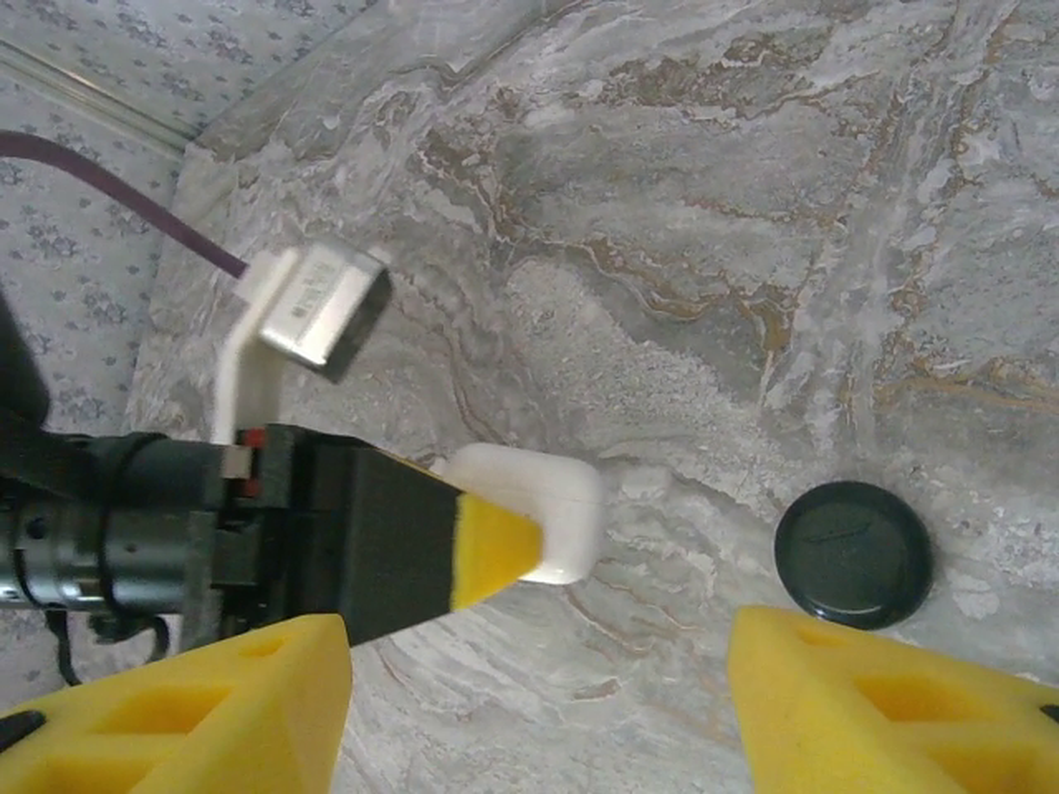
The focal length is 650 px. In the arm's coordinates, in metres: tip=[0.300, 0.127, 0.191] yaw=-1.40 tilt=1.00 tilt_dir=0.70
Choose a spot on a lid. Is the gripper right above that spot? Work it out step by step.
Lid: pixel (854, 561)
Where the gripper would land: (854, 636)
Gap right in the image ≈ 0.008 m
Gap up in the image ≈ 0.023 m
Image right, in the arm's axes = (cos(yaw), sin(yaw)) = (cos(-1.40), sin(-1.40)) = (0.170, -0.985)
Image up, in the arm's axes = (-sin(yaw), cos(yaw)) = (0.985, 0.170)
Move = gap right × image right + gap up × image up = 0.008 × (0.170, -0.985) + 0.023 × (0.985, 0.170) = (0.024, -0.004) m
New position = tip + move = (0.300, 0.127) + (0.024, -0.004) = (0.324, 0.123) m
Distance to move = √(0.024² + (-0.004)²) = 0.024 m
Lined up (within 0.02 m)? 0.024 ≥ 0.02, so no
